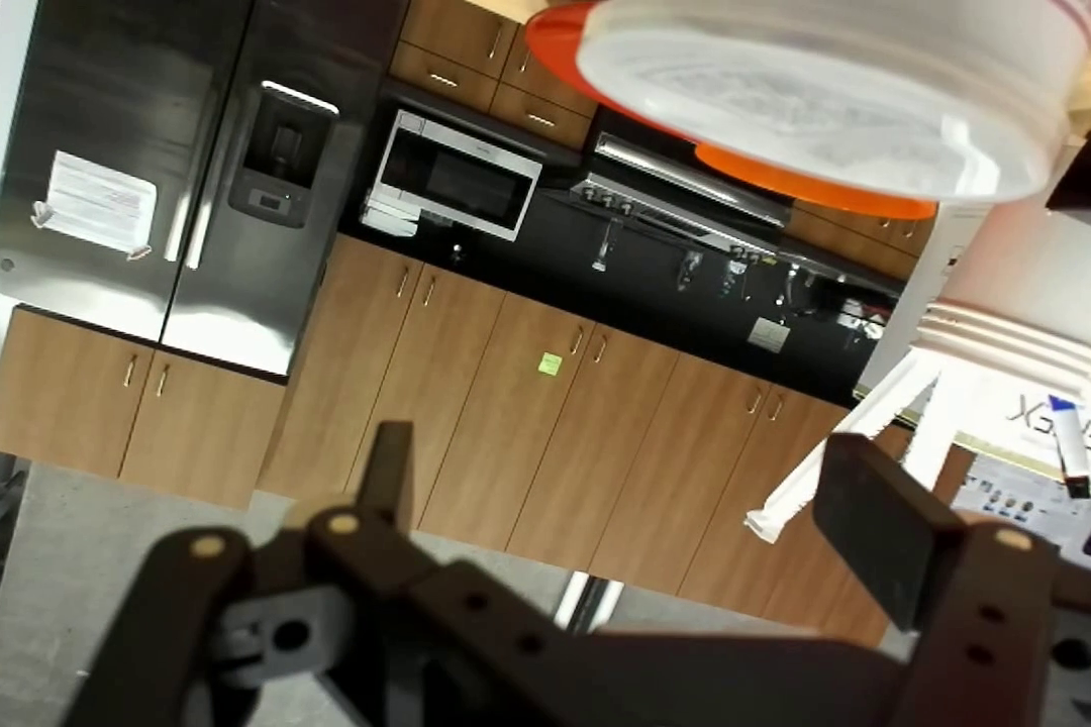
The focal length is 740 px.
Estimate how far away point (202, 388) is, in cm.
284.2
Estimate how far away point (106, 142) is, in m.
2.52
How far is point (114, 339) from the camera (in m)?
2.75
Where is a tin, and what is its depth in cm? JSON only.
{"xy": [823, 90], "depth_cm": 11.3}
